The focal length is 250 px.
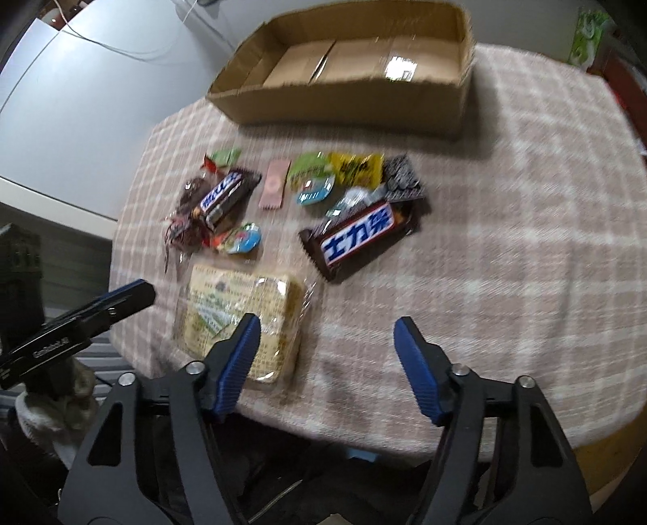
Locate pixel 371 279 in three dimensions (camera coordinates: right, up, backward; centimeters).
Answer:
(3.4, -1.7, -17.5)

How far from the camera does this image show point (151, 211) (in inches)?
12.41

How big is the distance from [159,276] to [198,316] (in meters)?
0.14

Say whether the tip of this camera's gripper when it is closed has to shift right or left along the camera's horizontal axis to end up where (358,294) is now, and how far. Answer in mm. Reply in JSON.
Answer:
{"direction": "right", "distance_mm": 23}

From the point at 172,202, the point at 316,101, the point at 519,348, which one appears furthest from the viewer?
the point at 172,202

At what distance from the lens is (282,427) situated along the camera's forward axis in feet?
0.58

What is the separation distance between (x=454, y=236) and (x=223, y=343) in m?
0.16

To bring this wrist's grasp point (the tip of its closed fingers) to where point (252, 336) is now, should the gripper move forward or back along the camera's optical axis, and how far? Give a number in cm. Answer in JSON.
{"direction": "back", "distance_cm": 2.8}

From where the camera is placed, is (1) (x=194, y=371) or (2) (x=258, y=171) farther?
(2) (x=258, y=171)

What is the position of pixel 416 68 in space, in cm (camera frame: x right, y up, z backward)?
(9.3, 19.0, -18.7)

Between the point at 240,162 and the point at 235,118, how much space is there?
5.5 cm

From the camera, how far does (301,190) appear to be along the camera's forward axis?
19.2cm

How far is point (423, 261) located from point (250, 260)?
14.7 cm

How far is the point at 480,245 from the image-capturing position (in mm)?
149

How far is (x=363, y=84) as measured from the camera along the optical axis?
13.5 cm

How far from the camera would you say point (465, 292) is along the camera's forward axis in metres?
0.15

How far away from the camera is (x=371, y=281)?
0.17 meters

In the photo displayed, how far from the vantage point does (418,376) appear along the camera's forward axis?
0.258 ft

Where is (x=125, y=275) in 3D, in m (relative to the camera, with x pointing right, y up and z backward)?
(-0.334, -0.034, -0.321)

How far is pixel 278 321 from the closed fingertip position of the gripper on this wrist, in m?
0.05

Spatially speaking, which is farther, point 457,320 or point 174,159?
point 174,159

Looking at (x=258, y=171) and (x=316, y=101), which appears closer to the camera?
(x=316, y=101)

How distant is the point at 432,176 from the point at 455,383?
0.15m

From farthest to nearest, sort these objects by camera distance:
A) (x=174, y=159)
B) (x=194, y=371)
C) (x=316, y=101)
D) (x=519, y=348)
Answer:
1. (x=174, y=159)
2. (x=316, y=101)
3. (x=519, y=348)
4. (x=194, y=371)

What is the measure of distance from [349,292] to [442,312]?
0.223 feet

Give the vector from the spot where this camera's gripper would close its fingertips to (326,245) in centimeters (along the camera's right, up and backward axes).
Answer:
(0.0, 4.3, -4.0)

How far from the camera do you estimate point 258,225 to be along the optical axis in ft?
0.74
